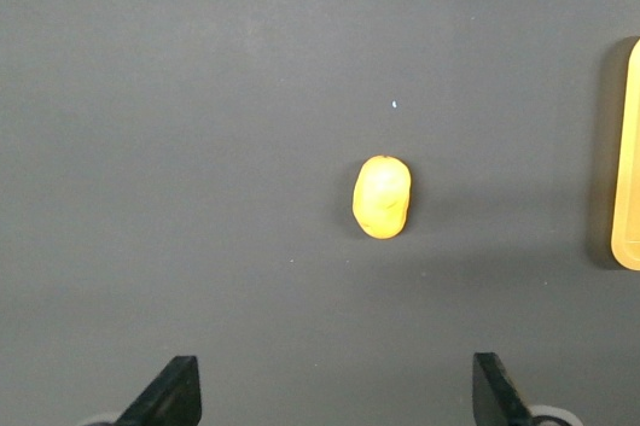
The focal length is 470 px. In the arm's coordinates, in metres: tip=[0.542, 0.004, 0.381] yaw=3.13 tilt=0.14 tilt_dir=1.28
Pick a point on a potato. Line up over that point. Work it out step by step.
Potato: pixel (380, 193)
Where the gripper would land: (369, 198)
Error right in the image ≈ 0.012 m
Error up in the image ≈ 0.005 m
Image right, in the arm's axes = (cos(yaw), sin(yaw)) = (cos(3.13), sin(3.13)) = (-1.000, 0.012)
Image up, in the arm's axes = (-sin(yaw), cos(yaw)) = (-0.012, -1.000)
Move = error right × image right + error up × image up = 0.012 × (-1.000, 0.012) + 0.005 × (-0.012, -1.000) = (-0.012, -0.005) m
Goal = tip + move = (0.542, 0.004) + (-0.012, -0.005) = (0.530, -0.001) m
Distance to move = √((-0.012)² + (-0.005)²) = 0.013 m
Already lined up (within 0.02 m)? 0.013 < 0.02, so yes
